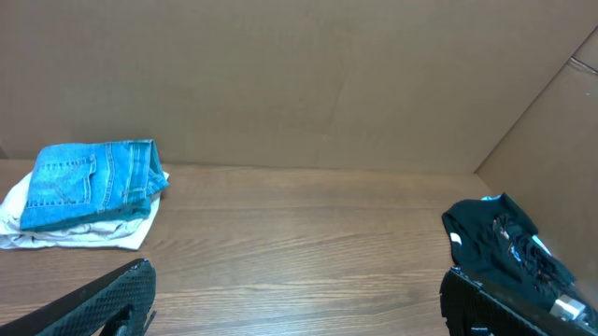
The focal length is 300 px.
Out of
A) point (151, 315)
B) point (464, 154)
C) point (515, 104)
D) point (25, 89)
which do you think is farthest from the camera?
point (464, 154)

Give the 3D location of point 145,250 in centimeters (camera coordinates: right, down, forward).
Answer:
(-33.3, 17.7, 65.1)

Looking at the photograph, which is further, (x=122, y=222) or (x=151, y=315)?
(x=122, y=222)

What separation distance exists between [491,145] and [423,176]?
26.1 centimetres

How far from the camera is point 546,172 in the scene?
0.926 metres

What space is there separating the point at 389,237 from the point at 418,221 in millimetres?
135

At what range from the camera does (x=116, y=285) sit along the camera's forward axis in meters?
0.076

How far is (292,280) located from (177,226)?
0.978 feet

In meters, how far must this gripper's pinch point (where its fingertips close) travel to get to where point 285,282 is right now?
0.617

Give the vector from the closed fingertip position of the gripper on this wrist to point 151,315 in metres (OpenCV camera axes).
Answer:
(-0.275, 0.241, 0.466)

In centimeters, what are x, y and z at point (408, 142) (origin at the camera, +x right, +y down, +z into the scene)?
(35.2, -8.6, 97.7)

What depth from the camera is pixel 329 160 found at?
3.161 ft

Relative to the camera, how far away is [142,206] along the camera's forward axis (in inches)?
26.42

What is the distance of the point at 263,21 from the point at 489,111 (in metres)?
0.755

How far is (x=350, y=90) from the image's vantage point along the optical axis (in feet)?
2.607

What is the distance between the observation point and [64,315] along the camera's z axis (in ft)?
0.197

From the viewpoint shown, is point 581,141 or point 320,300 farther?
point 581,141

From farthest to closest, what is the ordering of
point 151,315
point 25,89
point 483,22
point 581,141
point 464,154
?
1. point 464,154
2. point 581,141
3. point 483,22
4. point 25,89
5. point 151,315

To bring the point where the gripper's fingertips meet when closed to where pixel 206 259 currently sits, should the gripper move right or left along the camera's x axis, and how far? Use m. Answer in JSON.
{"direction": "left", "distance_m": 0.204}

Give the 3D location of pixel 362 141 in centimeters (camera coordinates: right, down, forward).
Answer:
(19.1, -8.5, 93.4)

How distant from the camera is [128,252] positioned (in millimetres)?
639

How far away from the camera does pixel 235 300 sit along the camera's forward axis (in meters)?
0.618

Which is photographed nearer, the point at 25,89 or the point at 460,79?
the point at 25,89

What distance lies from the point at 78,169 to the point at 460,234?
1007 millimetres

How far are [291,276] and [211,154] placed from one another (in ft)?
1.328

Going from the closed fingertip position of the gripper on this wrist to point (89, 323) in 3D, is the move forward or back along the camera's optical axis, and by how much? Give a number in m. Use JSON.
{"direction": "back", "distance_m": 0.028}

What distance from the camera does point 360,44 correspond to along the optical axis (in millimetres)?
708
